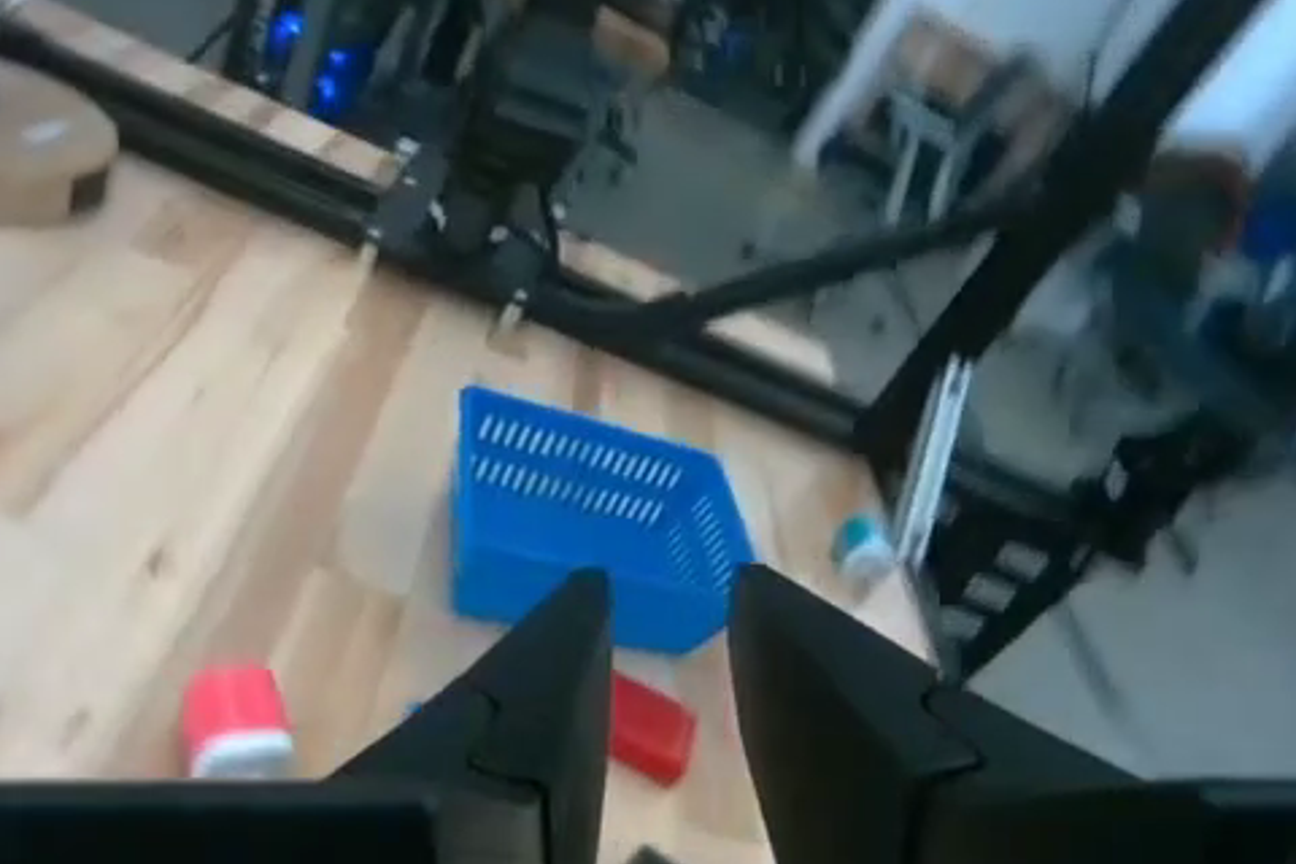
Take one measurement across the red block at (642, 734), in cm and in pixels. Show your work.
Real span ≈ 3.6 cm
Endpoints: (627, 766), (663, 694)
Span in the image = √((663 - 627)² + (766 - 694)²) = 80 px
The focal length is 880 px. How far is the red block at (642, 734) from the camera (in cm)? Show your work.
Depth = focal length · real span / span in the image = 880 · 3.6 / 80 = 39.6 cm
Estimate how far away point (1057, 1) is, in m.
3.906
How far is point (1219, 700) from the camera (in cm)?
249.7
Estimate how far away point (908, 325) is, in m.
3.894
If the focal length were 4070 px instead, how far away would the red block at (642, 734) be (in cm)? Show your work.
Depth = focal length · real span / span in the image = 4070 · 3.6 / 80 = 183.2 cm
